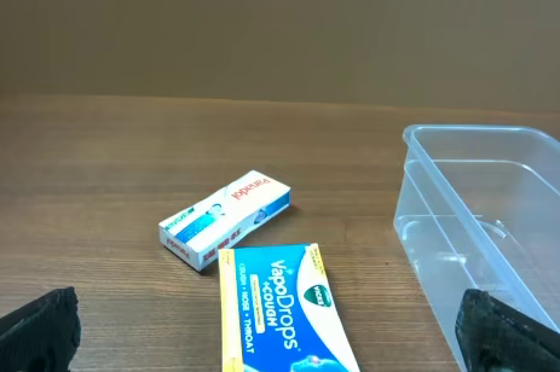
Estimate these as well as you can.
the white carton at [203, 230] distance from fingertips - 0.235 metres
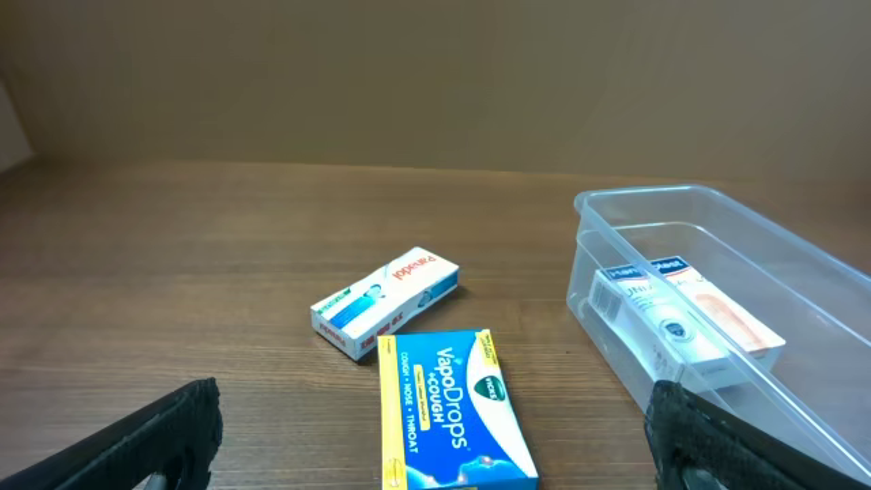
the white carton at [370, 308] distance from fingertips - 0.238 metres
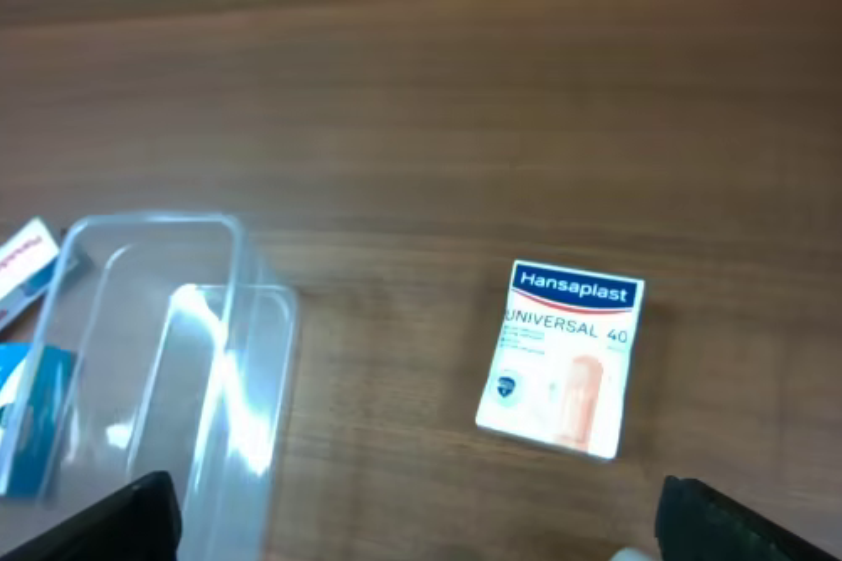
the white carton at [550, 403] distance from fingertips - 0.226 metres
